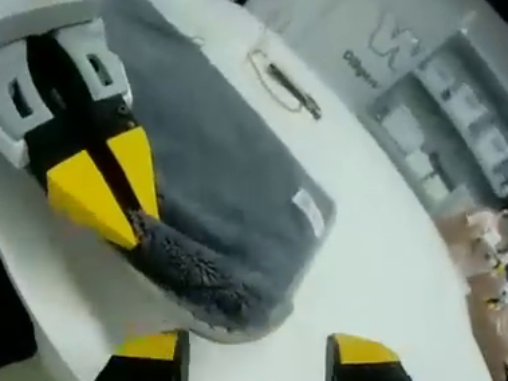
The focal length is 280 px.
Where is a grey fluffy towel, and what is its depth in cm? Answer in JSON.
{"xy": [229, 247], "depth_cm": 20.4}
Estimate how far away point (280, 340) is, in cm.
18.8
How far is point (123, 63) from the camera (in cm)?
24.5
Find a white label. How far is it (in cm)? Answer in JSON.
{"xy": [302, 199], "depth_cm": 30.7}
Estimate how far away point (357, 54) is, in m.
2.087
